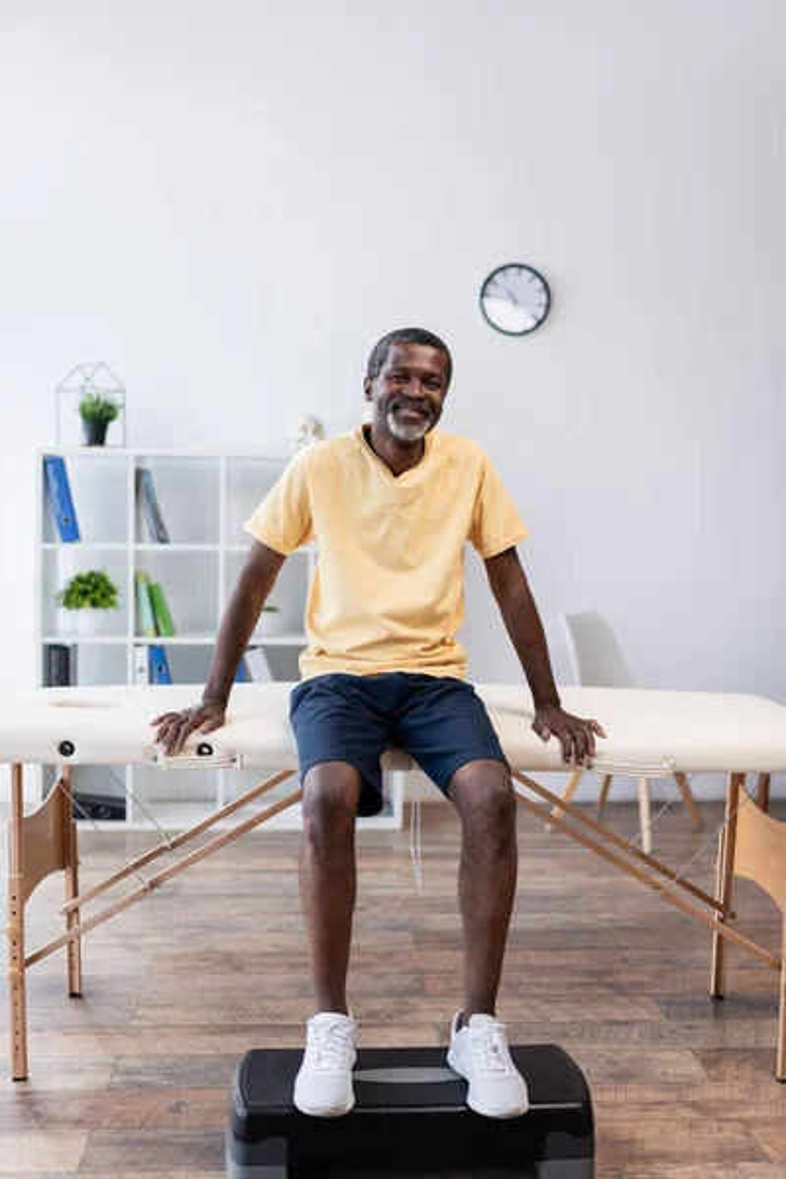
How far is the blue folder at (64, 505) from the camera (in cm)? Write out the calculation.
Endpoints: (51, 455), (69, 544)
Real size ≈ 25.9 cm
Size in the image = √((69 − 51)² + (544 − 455)²) = 91 px
Focal length ≈ 1220 px
Distance from the camera = focal length × real size / size in the image = 1220 × 25.9 / 91 = 347.2 cm
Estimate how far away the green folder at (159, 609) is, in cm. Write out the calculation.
Endpoints: (156, 582), (166, 638)
Real size ≈ 16.5 cm
Size in the image = √((166 − 156)² + (638 − 582)²) = 57 px
Distance from the camera = focal length × real size / size in the image = 1220 × 16.5 / 57 = 353.2 cm
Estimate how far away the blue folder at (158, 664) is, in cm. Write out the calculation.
Endpoints: (157, 644), (161, 684)
Real size ≈ 11.8 cm
Size in the image = √((161 − 157)² + (684 − 644)²) = 40 px
Distance from the camera = focal length × real size / size in the image = 1220 × 11.8 / 40 = 359.9 cm
